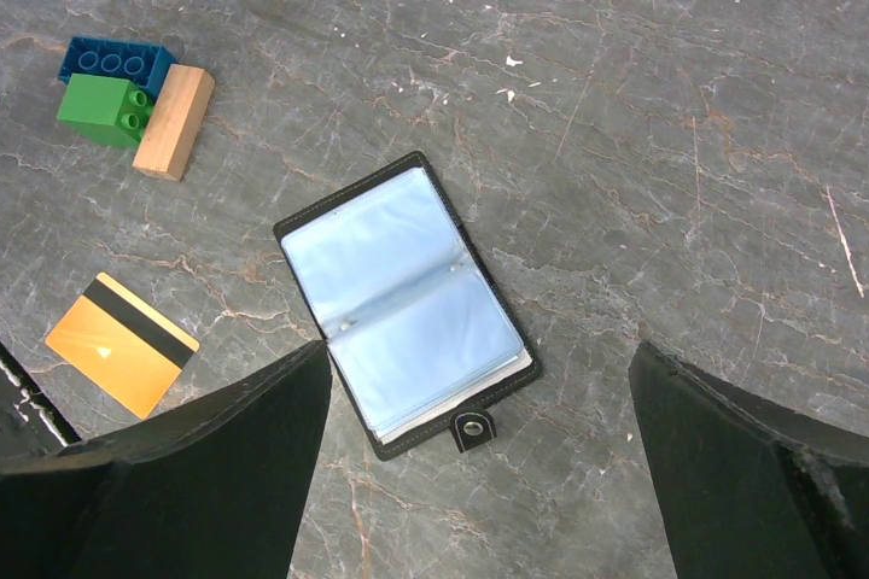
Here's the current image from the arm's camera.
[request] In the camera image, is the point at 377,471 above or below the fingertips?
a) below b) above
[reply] a
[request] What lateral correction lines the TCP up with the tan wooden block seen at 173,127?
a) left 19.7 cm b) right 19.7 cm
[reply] a
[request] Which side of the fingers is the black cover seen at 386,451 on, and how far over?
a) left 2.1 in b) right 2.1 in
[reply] a
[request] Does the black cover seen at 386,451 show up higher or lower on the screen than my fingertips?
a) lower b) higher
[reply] a
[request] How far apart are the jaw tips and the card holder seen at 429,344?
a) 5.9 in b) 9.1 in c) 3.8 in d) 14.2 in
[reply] a
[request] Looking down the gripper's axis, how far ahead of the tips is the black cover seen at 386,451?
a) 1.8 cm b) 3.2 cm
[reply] b
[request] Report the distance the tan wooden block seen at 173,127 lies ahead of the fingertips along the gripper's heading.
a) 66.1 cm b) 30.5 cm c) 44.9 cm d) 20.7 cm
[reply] d
